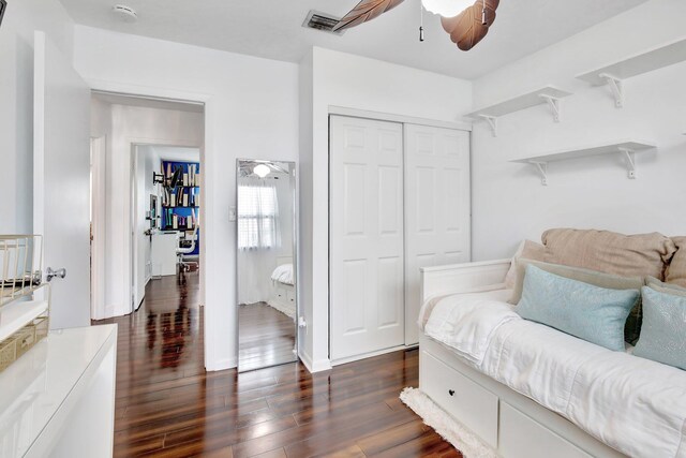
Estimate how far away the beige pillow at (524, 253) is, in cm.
240.0
